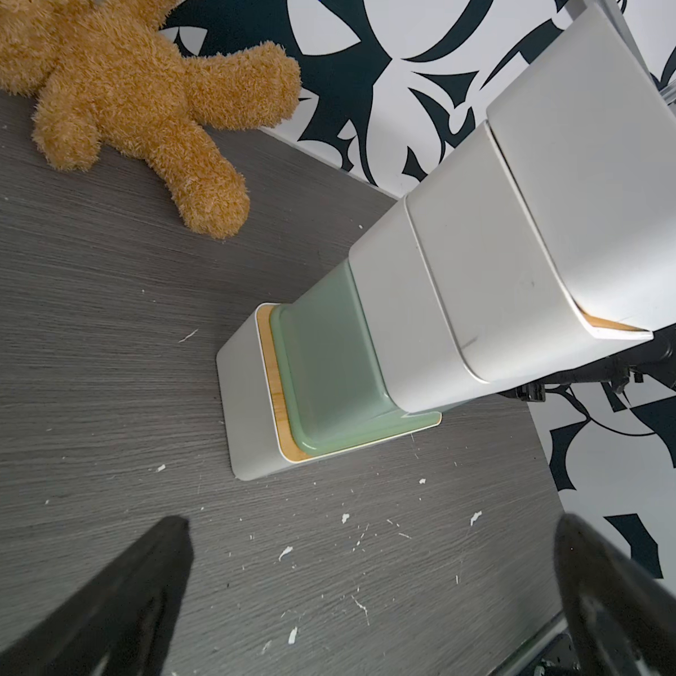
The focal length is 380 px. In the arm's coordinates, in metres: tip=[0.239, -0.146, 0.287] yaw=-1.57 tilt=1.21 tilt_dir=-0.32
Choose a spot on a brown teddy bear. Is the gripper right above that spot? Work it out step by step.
Brown teddy bear: pixel (114, 83)
Spot straight below the gripper: (114, 589)
Error right in the image ≈ -0.142 m
Error up in the image ≈ 0.359 m
Image right, in the arm's axes = (cos(yaw), sin(yaw)) = (cos(-1.57), sin(-1.57)) = (0.001, -1.000)
Image up, in the arm's axes = (-sin(yaw), cos(yaw)) = (1.000, 0.001)
Move = error right × image right + error up × image up = -0.142 × (0.001, -1.000) + 0.359 × (1.000, 0.001) = (0.359, 0.142) m
New position = tip + move = (0.239, -0.146) + (0.359, 0.142) = (0.598, -0.004) m
Distance to move = √(0.359² + 0.142²) = 0.386 m
Lined up (within 0.02 m)? 0.386 ≥ 0.02, so no
